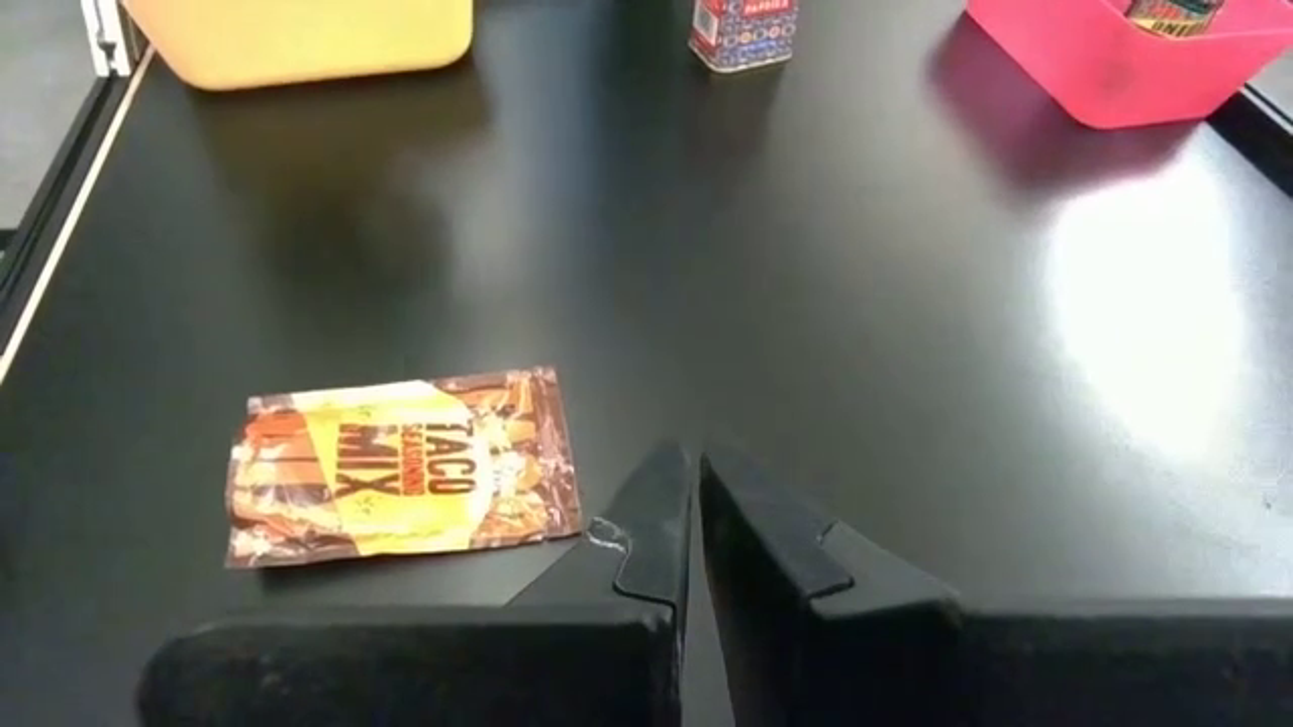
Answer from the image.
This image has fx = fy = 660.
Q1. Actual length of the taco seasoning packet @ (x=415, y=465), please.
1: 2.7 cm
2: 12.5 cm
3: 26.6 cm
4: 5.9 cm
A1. 2

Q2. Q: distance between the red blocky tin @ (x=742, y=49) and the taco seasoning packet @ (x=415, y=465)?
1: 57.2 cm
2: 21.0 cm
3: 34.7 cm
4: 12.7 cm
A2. 3

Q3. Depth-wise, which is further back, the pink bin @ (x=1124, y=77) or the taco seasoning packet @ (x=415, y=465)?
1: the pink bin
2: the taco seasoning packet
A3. 1

